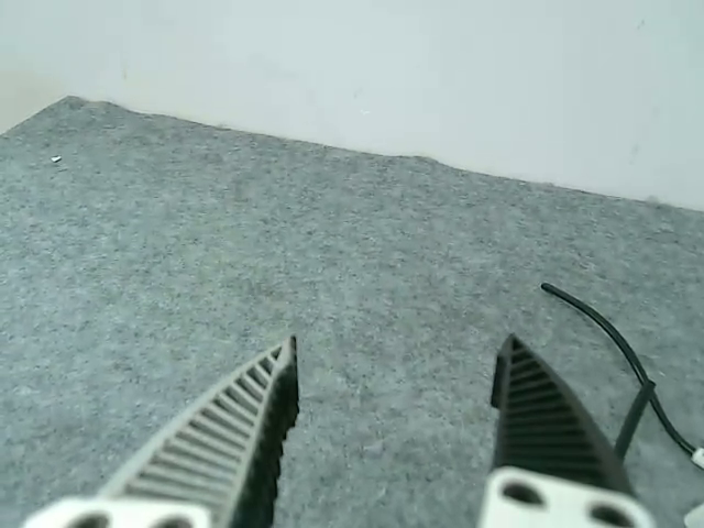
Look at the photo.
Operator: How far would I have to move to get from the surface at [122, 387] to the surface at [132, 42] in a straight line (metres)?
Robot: 0.326 metres
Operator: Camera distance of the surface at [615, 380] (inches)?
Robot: 10.4 inches
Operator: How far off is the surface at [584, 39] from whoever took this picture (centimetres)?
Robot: 33.0 centimetres
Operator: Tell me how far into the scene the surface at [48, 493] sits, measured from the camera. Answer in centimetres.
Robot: 21.9 centimetres
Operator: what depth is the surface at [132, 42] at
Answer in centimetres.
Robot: 44.0 centimetres
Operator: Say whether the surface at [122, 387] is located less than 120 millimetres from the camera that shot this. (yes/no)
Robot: No
